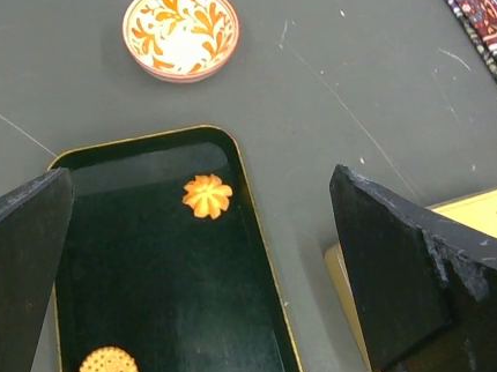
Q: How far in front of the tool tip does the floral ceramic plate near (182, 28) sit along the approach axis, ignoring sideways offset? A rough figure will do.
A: Still 31 centimetres.
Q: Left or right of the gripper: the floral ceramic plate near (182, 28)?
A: Left for the floral ceramic plate near (182, 28).
